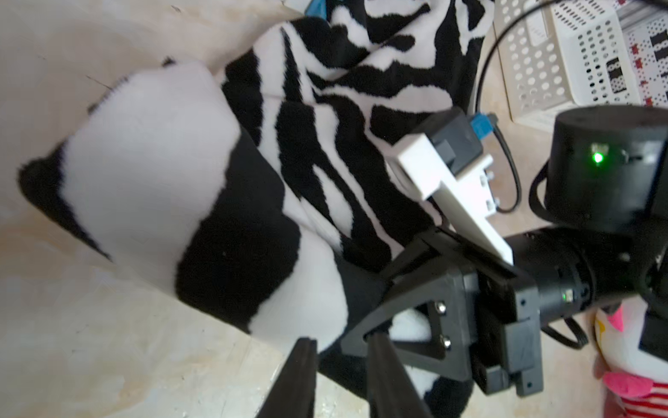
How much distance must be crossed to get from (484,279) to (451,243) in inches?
1.30

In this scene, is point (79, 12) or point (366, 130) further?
point (366, 130)

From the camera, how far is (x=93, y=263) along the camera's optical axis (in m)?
0.16

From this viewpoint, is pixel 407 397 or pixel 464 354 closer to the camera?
pixel 407 397

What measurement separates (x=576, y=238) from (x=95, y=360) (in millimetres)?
290

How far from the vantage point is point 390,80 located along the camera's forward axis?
0.871 ft

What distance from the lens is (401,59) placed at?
27.7 cm

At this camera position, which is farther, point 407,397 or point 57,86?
point 57,86

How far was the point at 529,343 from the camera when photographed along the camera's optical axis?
153 millimetres

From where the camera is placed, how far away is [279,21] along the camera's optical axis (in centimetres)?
23.9

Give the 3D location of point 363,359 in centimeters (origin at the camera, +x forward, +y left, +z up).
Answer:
(18.8, -1.9, -8.9)

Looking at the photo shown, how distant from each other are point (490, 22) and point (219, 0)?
0.37 m

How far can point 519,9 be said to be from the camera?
39.8 centimetres

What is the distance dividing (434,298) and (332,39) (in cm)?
20.2

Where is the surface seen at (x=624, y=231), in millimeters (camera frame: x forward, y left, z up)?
(161, -165, -12)

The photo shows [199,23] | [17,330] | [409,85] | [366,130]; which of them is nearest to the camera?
[17,330]

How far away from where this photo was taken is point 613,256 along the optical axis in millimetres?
181

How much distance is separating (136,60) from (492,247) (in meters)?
0.24

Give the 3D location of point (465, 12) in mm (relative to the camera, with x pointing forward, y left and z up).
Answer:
(365, -175, 244)

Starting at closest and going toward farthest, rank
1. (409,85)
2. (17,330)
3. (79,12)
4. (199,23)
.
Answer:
(17,330) < (79,12) < (199,23) < (409,85)

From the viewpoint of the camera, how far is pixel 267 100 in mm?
204

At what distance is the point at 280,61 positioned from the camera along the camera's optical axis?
8.31 inches
